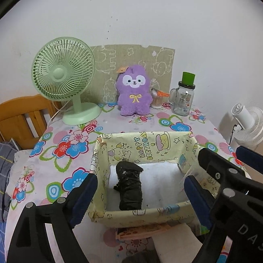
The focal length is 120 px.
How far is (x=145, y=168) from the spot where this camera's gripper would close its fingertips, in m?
0.153

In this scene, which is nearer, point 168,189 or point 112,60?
point 168,189

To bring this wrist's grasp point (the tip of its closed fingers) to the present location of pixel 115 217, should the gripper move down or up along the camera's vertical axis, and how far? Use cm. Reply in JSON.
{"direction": "down", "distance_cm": 5.1}

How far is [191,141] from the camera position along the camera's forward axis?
23.3 centimetres

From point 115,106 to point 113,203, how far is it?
0.430 metres

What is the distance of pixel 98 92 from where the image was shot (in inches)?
22.25

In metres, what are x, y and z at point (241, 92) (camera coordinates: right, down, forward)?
(0.733, -0.290, 0.566)

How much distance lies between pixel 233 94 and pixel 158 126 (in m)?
0.632

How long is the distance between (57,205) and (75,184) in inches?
8.36

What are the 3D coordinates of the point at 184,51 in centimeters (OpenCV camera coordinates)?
(23.9, -38.6, 46.0)

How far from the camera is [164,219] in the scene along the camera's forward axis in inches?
5.67

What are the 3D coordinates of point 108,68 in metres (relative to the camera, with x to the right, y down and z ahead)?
(-0.108, -0.284, 0.503)

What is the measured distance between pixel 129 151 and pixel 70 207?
0.195m

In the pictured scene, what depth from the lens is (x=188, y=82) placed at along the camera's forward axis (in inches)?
16.78

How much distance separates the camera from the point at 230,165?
6.7cm

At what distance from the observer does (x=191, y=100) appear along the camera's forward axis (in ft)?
1.526

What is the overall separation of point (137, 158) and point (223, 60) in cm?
70.1

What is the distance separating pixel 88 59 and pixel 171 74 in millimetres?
393

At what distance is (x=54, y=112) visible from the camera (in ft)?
1.803

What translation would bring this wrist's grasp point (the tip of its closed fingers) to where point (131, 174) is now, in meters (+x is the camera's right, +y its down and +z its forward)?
(-0.009, 0.038, 0.105)

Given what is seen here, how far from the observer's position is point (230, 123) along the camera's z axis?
0.723 metres

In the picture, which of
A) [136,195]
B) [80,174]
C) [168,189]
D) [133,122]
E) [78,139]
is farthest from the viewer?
[133,122]

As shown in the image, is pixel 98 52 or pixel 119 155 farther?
pixel 98 52

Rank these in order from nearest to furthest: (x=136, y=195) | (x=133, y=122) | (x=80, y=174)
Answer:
(x=136, y=195) < (x=80, y=174) < (x=133, y=122)

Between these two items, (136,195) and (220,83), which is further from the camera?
(220,83)

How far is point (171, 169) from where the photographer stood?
0.272 meters

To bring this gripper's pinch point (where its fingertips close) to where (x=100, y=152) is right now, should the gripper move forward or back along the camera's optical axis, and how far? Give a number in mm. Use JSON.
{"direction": "forward", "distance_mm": 88}
